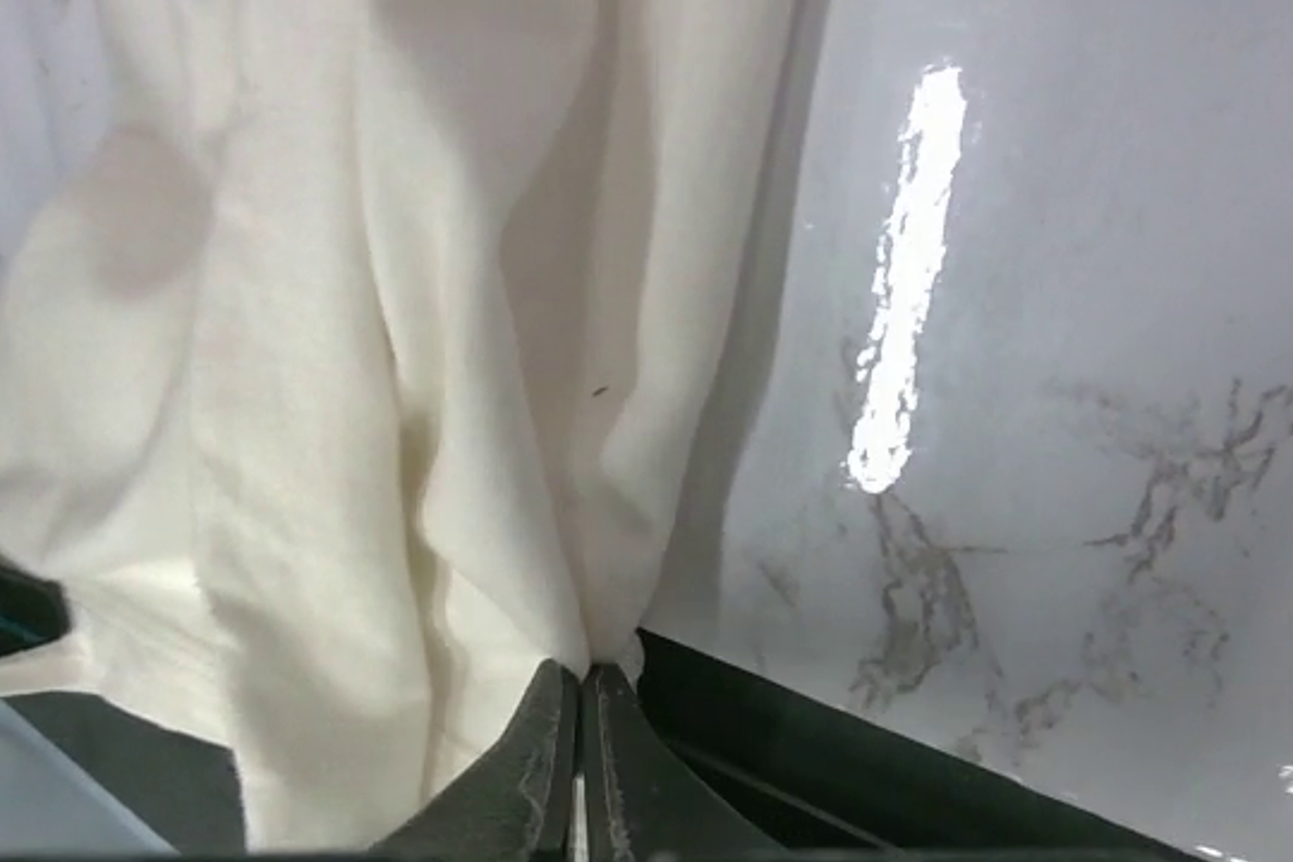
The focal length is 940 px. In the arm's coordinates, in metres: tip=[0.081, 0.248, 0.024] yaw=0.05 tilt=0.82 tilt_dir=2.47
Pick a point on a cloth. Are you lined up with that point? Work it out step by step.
Cloth: at (345, 365)
Spot straight below the gripper: (640, 649)
Offset right in the picture ≈ -0.028 m
Offset up in the picture ≈ 0.050 m
Picture right, in the arm's axes = (cos(yaw), sin(yaw)) = (cos(0.05), sin(0.05)) = (0.999, 0.050)
Picture up, in the arm's axes = (-sin(yaw), cos(yaw)) = (-0.050, 0.999)
Move = offset right × picture right + offset up × picture up = -0.028 × (0.999, 0.050) + 0.050 × (-0.050, 0.999) = (-0.030, 0.049) m
Target = tip + move = (0.081, 0.248) + (-0.030, 0.049) = (0.051, 0.297) m
Distance to move = √((-0.030)² + 0.049²) = 0.057 m
Lined up (within 0.02 m)? 0.057 ≥ 0.02, so no
